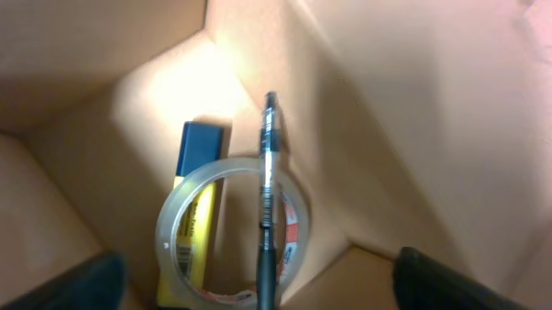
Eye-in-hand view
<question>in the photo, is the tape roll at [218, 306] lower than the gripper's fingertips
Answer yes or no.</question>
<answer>Yes.</answer>
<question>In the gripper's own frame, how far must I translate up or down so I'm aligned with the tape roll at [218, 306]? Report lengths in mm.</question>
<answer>Shift 76 millimeters down.</answer>
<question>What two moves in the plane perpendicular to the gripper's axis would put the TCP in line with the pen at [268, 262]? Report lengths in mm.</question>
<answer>Shift 7 millimeters right and 54 millimeters down.</answer>
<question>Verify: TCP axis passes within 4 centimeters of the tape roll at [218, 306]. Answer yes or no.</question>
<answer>No</answer>
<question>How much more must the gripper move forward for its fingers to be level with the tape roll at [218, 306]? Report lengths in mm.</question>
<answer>That'd be 50 millimeters.</answer>
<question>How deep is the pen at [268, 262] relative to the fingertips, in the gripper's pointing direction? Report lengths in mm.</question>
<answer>The pen at [268, 262] is 63 millimeters ahead.</answer>
